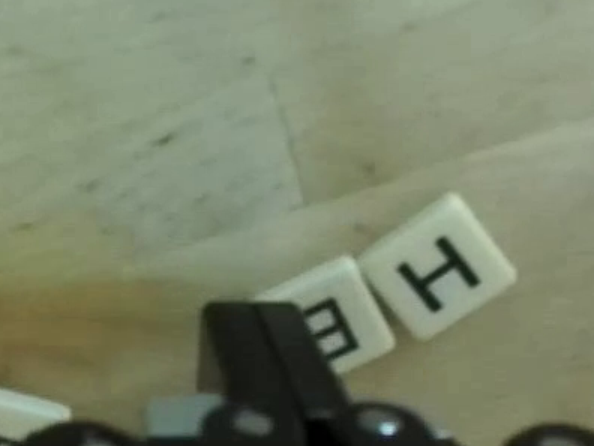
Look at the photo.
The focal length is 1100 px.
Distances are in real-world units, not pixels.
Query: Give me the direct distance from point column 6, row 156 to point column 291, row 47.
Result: They're about 5 cm apart.
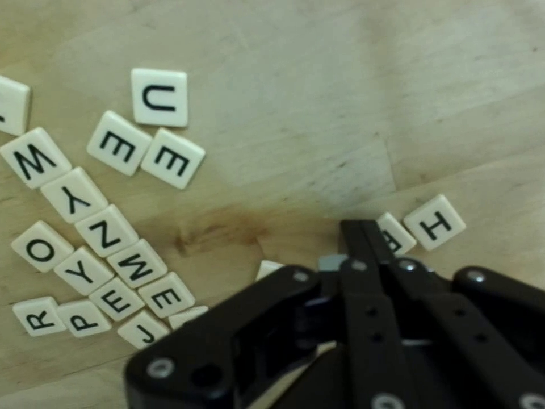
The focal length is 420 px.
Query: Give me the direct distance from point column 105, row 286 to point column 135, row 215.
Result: They're about 4 cm apart.
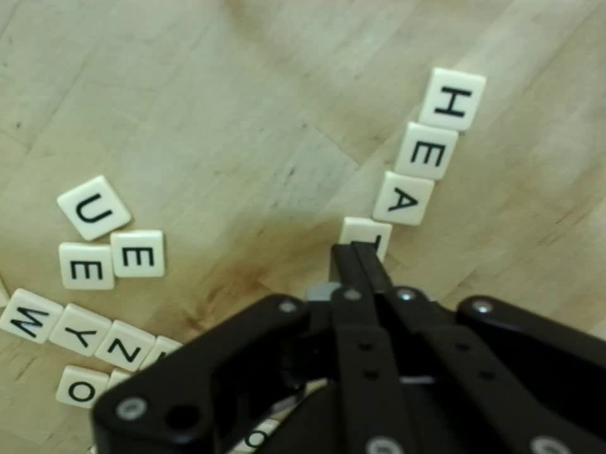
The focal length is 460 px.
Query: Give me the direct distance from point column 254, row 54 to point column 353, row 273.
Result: They're about 8 cm apart.
